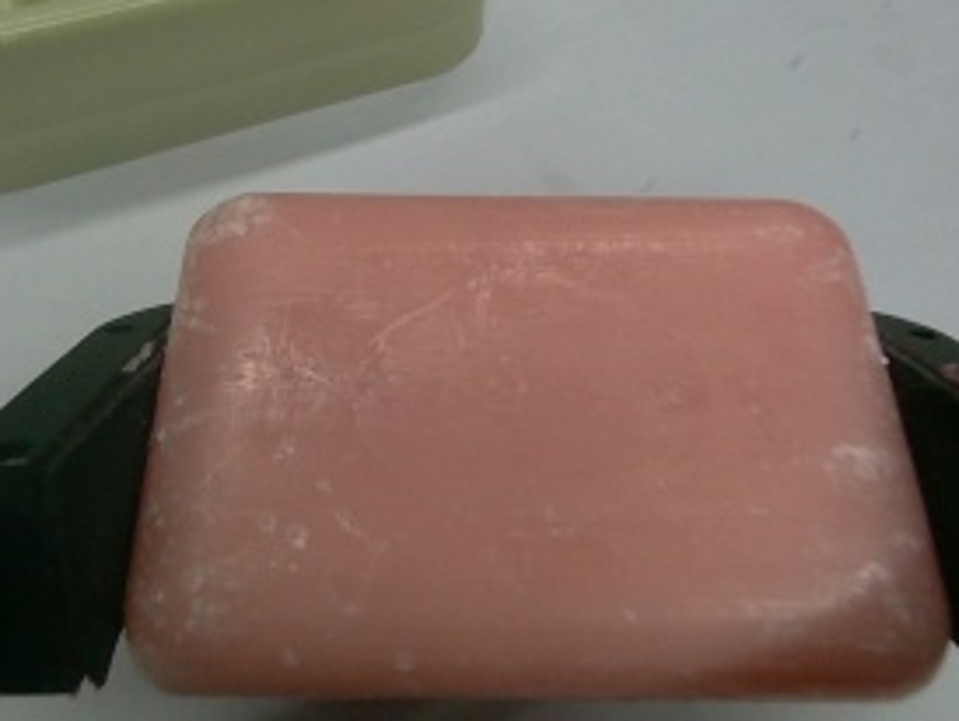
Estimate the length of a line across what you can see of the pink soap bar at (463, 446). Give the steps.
Physical size ≈ 7.3 cm
Opposite edges: (155, 446), (904, 446)
Size in pixels = 904 - 155 = 749 px
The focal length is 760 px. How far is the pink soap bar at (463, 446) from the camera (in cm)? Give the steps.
Distance from the camera = focal length · physical size / size in pixels = 760 · 7.3 / 749 = 7.4 cm
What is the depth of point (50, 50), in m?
0.125
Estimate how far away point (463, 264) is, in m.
0.079
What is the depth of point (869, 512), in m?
0.070
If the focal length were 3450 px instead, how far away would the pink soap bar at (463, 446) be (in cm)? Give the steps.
Distance from the camera = focal length · physical size / size in pixels = 3450 · 7.3 / 749 = 33.6 cm
